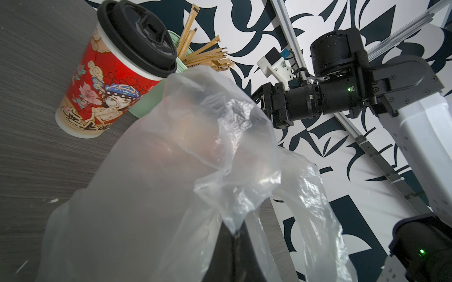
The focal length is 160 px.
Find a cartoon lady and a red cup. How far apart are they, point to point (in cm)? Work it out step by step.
Cartoon lady: at (121, 95), depth ≈ 19.0 cm
Red cup: at (131, 53), depth ≈ 15.5 cm
Difference in the image plane ≈ 4.5 cm
Depth difference = 19.0 − 15.5 = 3.5 cm
Distance = √(difference in the image plane² + depth difference²) = √(4.5² + 3.5²) = 5.7 cm
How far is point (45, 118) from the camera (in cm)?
21.1
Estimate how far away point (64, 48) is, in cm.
28.1
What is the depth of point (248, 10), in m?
0.518
